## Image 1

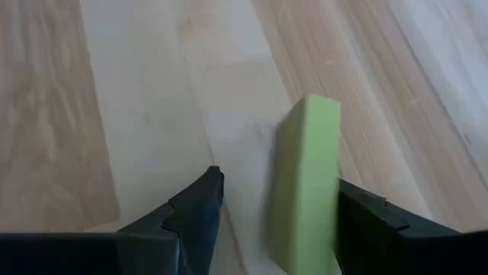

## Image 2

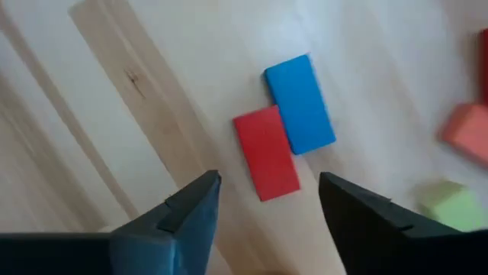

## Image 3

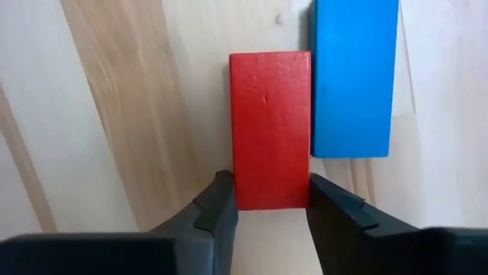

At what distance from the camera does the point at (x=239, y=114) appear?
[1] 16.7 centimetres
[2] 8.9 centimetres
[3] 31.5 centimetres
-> 2
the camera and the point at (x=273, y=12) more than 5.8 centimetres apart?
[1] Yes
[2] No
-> 1
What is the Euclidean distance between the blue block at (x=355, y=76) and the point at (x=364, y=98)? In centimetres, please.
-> 0.9 centimetres
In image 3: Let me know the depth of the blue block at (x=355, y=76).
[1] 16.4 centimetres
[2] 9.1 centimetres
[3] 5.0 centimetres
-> 2
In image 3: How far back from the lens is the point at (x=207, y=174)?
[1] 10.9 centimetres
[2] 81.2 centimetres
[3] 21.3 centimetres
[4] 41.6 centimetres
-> 1
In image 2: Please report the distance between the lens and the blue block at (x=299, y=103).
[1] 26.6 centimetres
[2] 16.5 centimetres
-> 2
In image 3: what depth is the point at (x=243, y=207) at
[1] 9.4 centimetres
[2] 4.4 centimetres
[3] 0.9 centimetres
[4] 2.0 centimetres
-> 1
